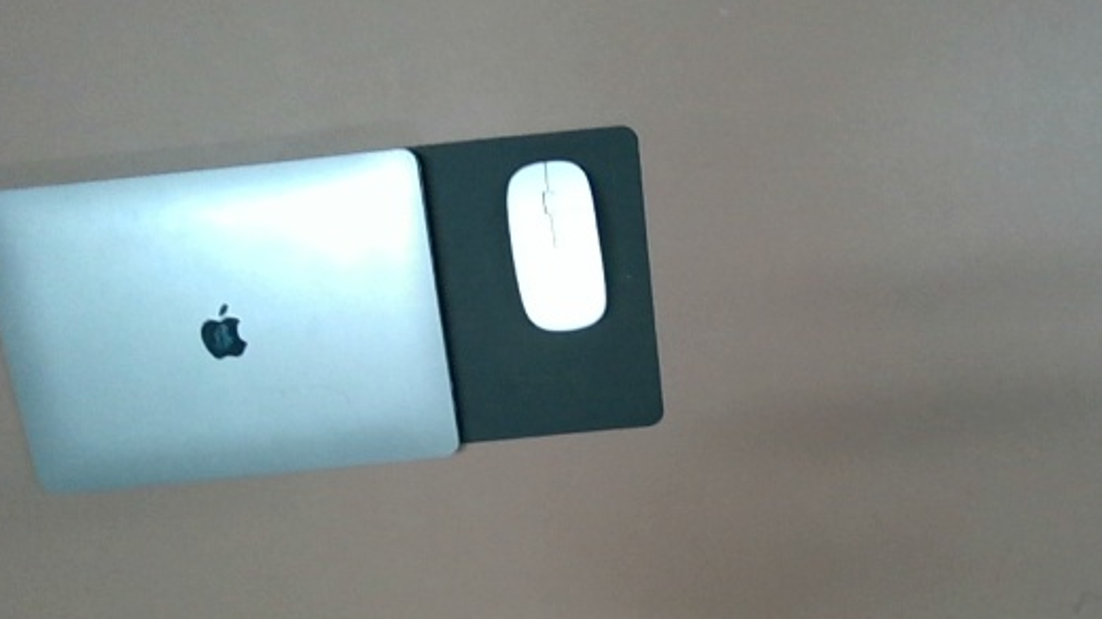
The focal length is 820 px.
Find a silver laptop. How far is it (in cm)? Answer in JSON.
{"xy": [204, 323], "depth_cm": 55.7}
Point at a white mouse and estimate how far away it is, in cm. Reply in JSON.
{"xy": [554, 225], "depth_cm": 55.3}
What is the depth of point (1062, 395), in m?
0.592
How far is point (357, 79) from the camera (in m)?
0.540
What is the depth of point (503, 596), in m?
0.611
